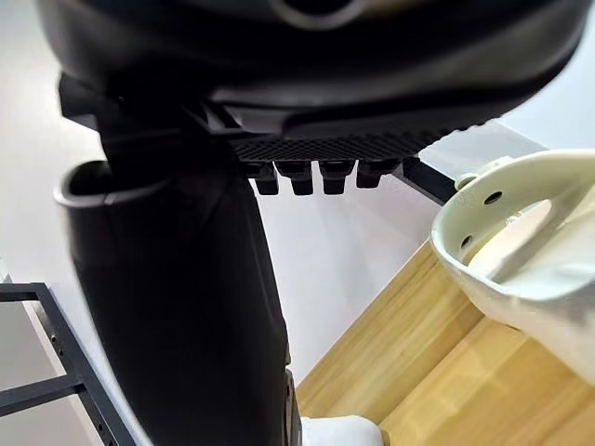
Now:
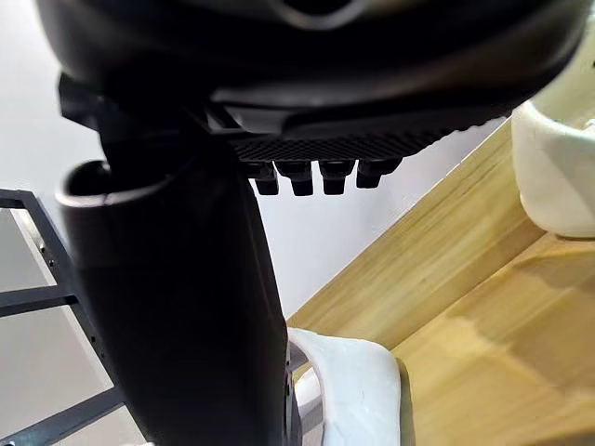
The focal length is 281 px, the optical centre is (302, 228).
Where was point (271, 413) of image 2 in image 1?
on the gripper
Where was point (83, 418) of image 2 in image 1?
out of view
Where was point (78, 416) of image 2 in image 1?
out of view
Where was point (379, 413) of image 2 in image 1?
out of view
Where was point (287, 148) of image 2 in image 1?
on the gripper
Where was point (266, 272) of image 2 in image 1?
on the gripper
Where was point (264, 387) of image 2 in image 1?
on the gripper
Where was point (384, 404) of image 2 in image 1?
out of view
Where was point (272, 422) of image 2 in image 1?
on the gripper
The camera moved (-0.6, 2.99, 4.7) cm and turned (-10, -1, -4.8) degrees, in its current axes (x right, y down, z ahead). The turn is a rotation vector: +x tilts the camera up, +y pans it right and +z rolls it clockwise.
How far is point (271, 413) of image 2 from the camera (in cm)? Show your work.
In image 1: it moves with the camera, so can't triangulate
Depth ~ 6.8 cm
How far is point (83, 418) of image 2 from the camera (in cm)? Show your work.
In image 1: out of view, so can't triangulate
Depth ~ 32.8 cm
